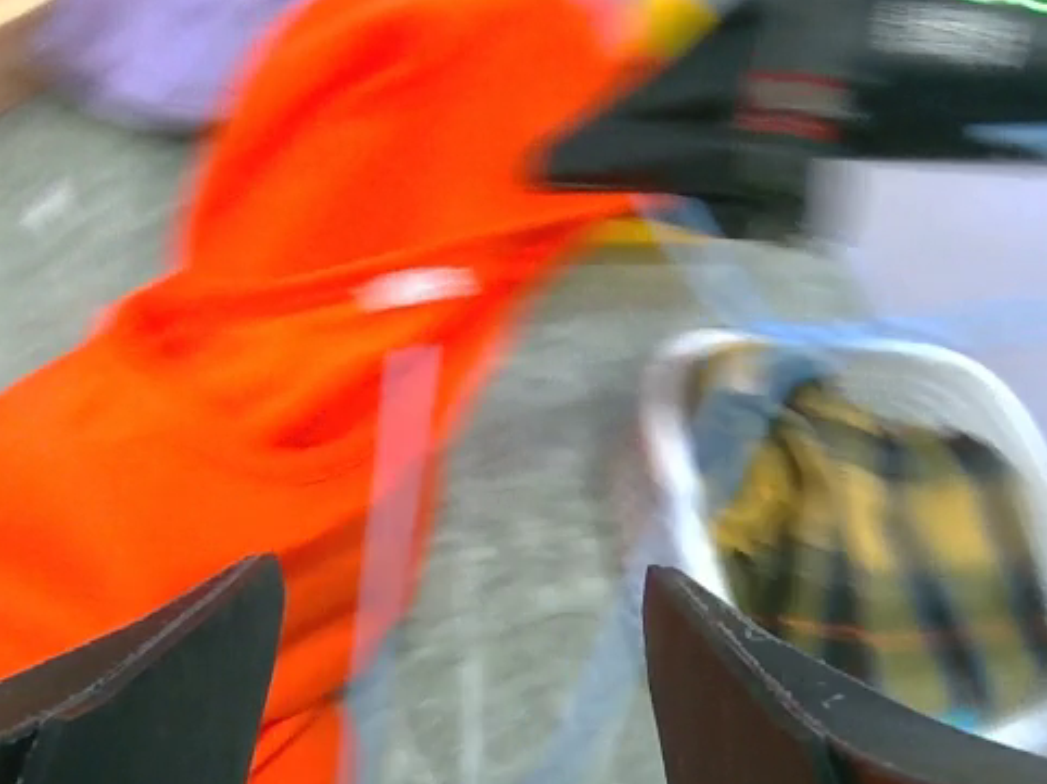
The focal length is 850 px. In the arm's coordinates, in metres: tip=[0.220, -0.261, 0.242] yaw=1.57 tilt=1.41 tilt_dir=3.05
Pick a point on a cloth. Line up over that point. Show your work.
Cloth: at (366, 222)
Going straight down, the gripper lands at: (185, 773)
Offset right in the image ≈ 0.006 m
Offset up in the image ≈ 0.179 m
Image right, in the arm's axes = (cos(yaw), sin(yaw)) = (cos(1.57), sin(1.57)) = (0.001, 1.000)
Image up, in the arm's axes = (-sin(yaw), cos(yaw)) = (-1.000, 0.001)
Move = offset right * image right + offset up * image up = 0.006 * (0.001, 1.000) + 0.179 * (-1.000, 0.001) = (-0.179, 0.006) m
New position = tip + move = (0.220, -0.261) + (-0.179, 0.006) = (0.041, -0.255) m
Length of the move = sqrt((-0.179)^2 + 0.006^2) = 0.179 m
Lined up already (within 0.02 m)? 0.179 >= 0.02, so no
